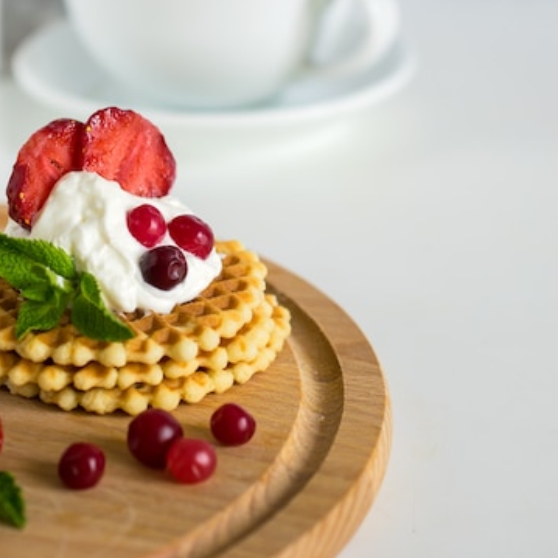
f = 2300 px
(1) nearer the camera? the surface at (546, 279) or the dessert with cream at (109, 279)
Solution: the dessert with cream at (109, 279)
(2) Which is nearer to the camera, would you say: the waffle at (132, 362) or the white saucer at (205, 129)?
Solution: the waffle
(3) camera to the surface at (488, 38) distance pls
Solution: approximately 36.8 inches
